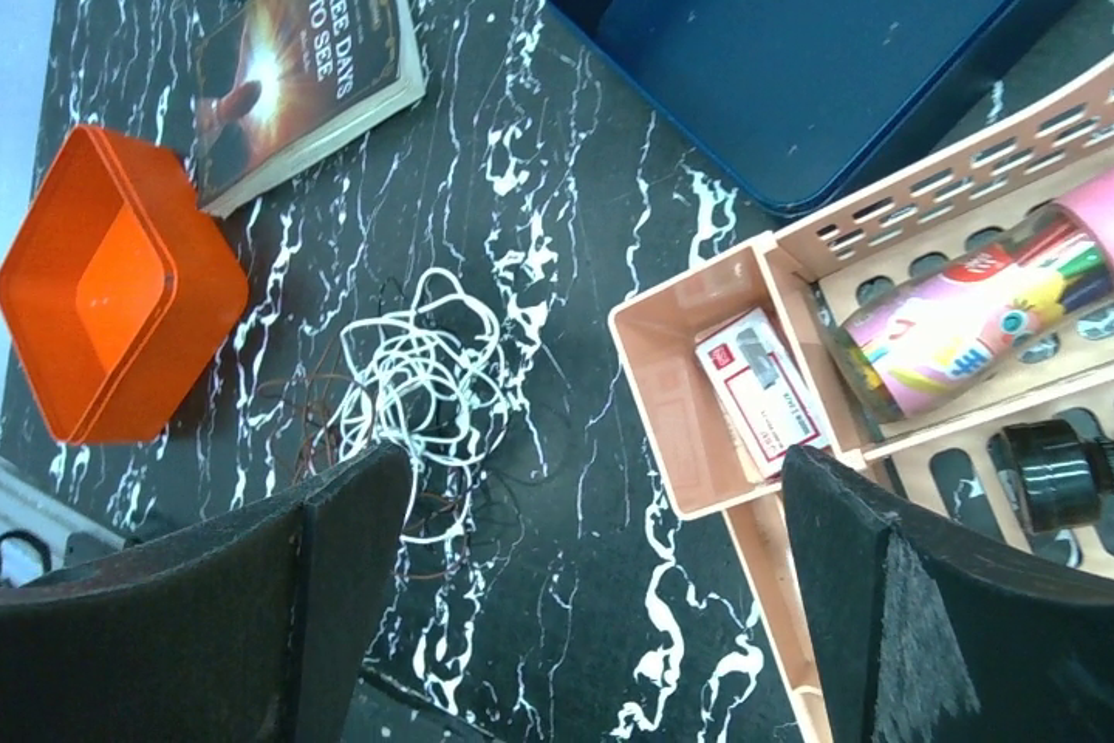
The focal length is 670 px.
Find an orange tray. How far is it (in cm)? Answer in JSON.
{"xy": [121, 282], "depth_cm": 56.7}
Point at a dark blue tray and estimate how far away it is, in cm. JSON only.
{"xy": [814, 89], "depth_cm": 31.1}
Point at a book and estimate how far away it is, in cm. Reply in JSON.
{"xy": [308, 62], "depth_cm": 45.5}
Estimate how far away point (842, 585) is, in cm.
11.0
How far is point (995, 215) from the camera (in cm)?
27.3
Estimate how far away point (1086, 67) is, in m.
0.265
